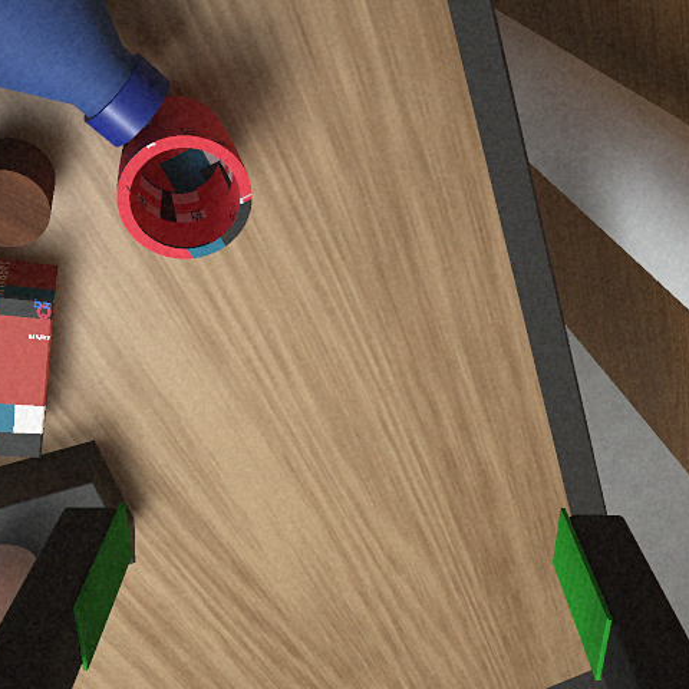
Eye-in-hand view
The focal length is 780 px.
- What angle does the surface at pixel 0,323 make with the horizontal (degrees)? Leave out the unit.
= 0
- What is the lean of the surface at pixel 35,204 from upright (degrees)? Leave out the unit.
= 90
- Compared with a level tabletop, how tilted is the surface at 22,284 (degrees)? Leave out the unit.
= 90
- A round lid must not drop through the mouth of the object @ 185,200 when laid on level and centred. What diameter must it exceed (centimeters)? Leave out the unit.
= 3.9
